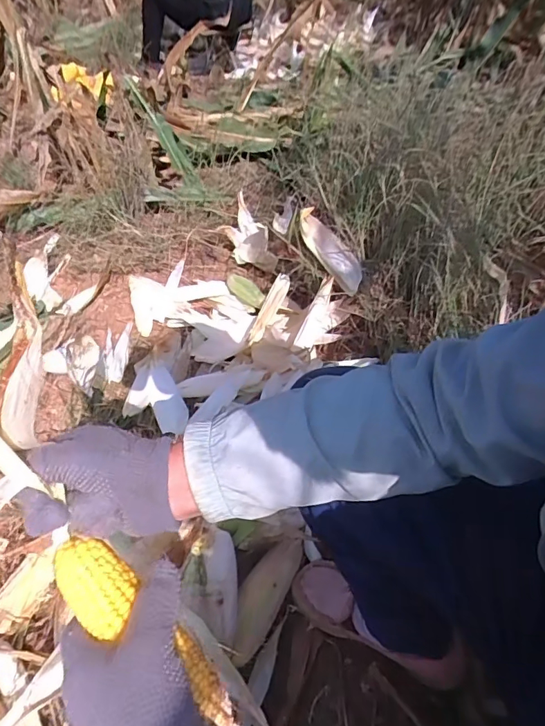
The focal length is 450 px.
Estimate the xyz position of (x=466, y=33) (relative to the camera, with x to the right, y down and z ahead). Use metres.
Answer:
(0.899, -1.527, 2.104)

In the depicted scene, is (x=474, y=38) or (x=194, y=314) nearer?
(x=194, y=314)

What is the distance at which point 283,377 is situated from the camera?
0.895 metres

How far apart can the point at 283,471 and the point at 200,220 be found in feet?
3.933

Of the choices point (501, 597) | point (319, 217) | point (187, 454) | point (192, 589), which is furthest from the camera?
point (319, 217)

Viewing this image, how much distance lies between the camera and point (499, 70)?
196.8 centimetres

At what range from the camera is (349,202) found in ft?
3.161

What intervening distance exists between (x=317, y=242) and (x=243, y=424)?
740 mm

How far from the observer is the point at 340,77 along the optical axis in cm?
155.0

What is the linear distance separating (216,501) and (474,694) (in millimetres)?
513

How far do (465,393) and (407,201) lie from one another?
2.154ft

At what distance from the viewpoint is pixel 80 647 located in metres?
0.280

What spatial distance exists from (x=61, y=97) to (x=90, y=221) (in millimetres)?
432

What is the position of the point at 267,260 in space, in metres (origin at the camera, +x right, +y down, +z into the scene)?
(-0.014, -0.276, 1.223)

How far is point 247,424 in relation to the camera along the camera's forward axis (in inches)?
12.42

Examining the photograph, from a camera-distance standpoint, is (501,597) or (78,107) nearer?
(501,597)

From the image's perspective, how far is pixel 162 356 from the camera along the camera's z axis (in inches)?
38.67

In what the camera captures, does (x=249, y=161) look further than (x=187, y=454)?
Yes

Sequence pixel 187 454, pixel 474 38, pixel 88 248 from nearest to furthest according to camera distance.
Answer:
pixel 187 454 → pixel 88 248 → pixel 474 38

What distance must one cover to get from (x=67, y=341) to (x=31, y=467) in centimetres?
85.4

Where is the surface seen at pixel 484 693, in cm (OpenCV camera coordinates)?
(26.9, 41.9, 57.6)

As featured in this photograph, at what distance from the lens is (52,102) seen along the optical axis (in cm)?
134.6

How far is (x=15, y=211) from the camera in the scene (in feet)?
4.018
